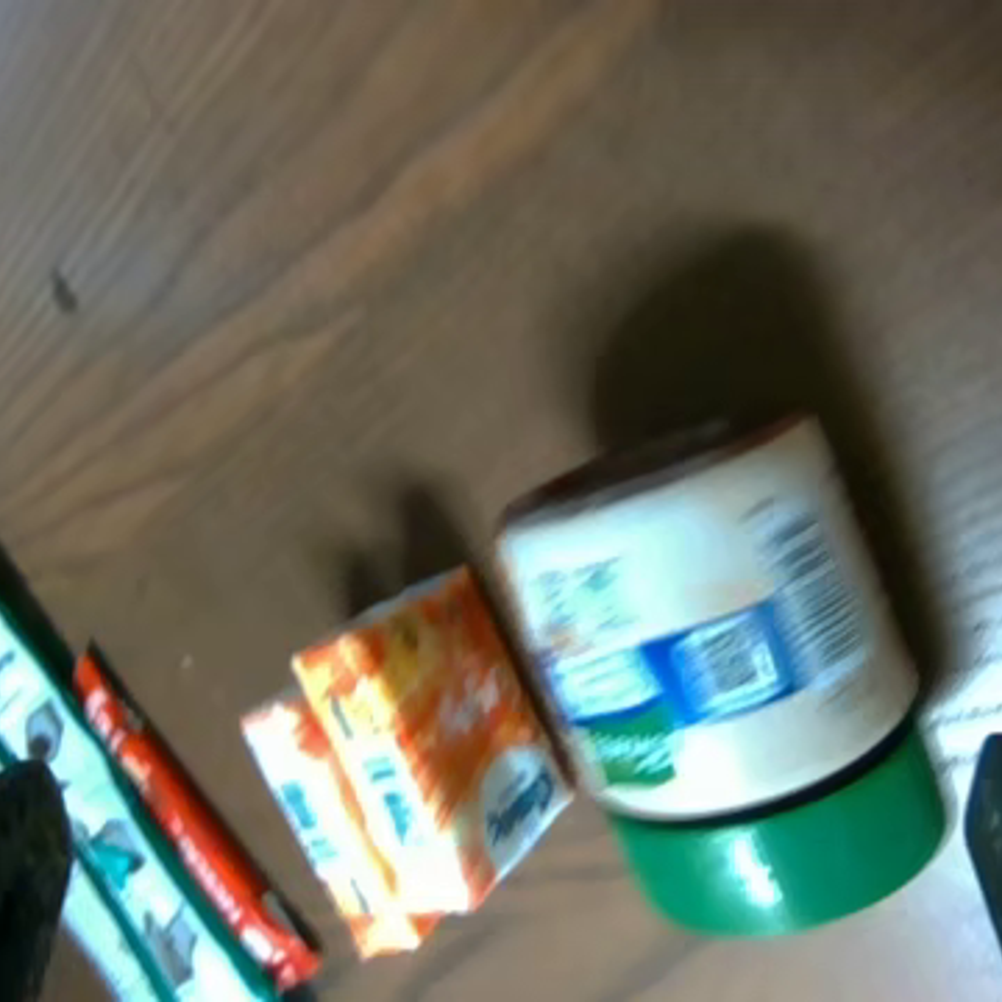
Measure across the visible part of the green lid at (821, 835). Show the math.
Physical span ≈ 5.8 cm
Opposite edges: (647, 892), (939, 798)
Apparent span = √((939 - 647)² + (892 - 798)²) = 307 px
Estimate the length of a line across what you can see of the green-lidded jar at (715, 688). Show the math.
Physical span ≈ 6.4 cm
Opposite edges: (569, 746), (890, 621)
Apparent span = √((890 - 569)² + (746 - 621)²) = 344 px
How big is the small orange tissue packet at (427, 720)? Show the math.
Physical span ≈ 7.2 cm
Opposite edges: (376, 611), (500, 876)
Apparent span = √((500 - 376)² + (876 - 611)²) = 293 px
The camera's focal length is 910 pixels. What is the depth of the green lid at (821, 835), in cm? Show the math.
Distance = focal length × physical span / apparent span = 910 × 5.8 / 307 = 17.2 cm
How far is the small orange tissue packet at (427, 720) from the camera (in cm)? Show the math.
Distance = focal length × physical span / apparent span = 910 × 7.2 / 293 = 22.4 cm
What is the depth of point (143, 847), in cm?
36.4
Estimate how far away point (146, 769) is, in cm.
36.1
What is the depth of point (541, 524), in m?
0.164
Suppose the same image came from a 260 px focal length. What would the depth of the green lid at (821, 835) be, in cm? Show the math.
Distance = focal length × physical span / apparent span = 260 × 5.8 / 307 = 4.9 cm
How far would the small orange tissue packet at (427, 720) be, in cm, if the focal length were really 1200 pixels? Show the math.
Distance = focal length × physical span / apparent span = 1200 × 7.2 / 293 = 29.5 cm
